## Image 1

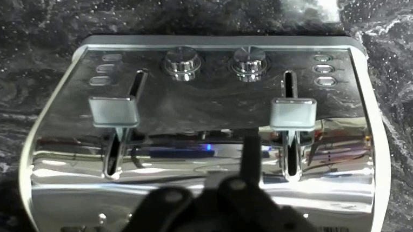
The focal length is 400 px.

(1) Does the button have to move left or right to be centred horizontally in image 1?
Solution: Left
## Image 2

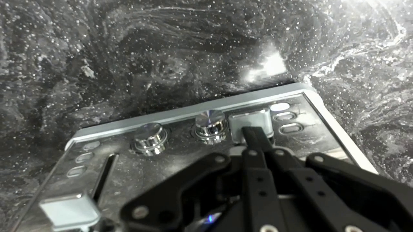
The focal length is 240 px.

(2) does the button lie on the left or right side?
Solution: Left
